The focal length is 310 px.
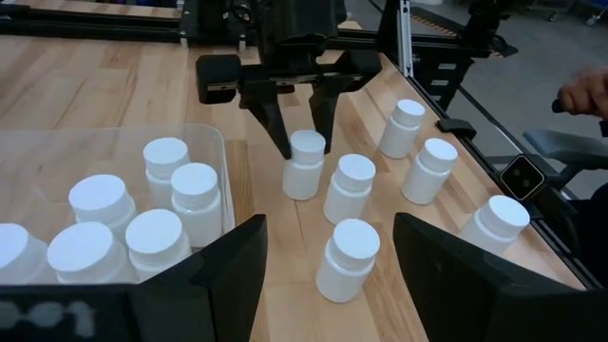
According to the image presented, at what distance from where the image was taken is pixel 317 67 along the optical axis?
309 millimetres

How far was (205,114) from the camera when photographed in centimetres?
43.1

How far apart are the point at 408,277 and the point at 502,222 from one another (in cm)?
22.1

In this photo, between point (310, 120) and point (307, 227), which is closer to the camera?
point (307, 227)

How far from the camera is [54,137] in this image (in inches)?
10.18

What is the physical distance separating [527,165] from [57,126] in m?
0.57

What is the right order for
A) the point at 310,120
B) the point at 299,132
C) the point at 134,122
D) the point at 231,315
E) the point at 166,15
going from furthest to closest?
the point at 166,15 → the point at 310,120 → the point at 134,122 → the point at 299,132 → the point at 231,315

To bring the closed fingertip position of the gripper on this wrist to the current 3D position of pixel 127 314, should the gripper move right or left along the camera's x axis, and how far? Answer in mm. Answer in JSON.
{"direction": "left", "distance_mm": 32}

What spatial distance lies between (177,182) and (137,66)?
1.193 ft

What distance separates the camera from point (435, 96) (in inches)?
30.73

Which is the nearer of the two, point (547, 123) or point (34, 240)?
point (34, 240)

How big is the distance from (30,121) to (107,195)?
261mm

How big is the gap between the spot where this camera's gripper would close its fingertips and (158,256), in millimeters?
143

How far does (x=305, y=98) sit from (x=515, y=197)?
1.064ft

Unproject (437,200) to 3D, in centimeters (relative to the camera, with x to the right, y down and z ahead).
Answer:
(15.8, 3.2, 36.9)

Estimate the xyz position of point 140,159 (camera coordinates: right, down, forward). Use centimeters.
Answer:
(-16.1, -1.4, 29.6)

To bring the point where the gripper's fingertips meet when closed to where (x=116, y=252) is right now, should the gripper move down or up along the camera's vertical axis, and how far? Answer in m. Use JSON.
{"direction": "down", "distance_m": 0.033}

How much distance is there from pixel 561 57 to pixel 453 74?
3947 mm

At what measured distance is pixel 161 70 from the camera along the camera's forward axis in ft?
1.64

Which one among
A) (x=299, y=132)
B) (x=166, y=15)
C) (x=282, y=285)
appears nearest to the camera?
(x=282, y=285)

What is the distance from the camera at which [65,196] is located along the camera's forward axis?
0.987 ft

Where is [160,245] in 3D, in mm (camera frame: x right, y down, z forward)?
(-95, 46, 198)

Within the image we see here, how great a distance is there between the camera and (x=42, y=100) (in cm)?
40.5

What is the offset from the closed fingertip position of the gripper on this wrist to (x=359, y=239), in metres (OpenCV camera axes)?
(0.029, 0.030, 0.118)

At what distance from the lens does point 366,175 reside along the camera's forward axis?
28.0 cm

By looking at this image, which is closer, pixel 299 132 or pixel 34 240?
pixel 34 240

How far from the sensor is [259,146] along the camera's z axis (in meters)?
0.40
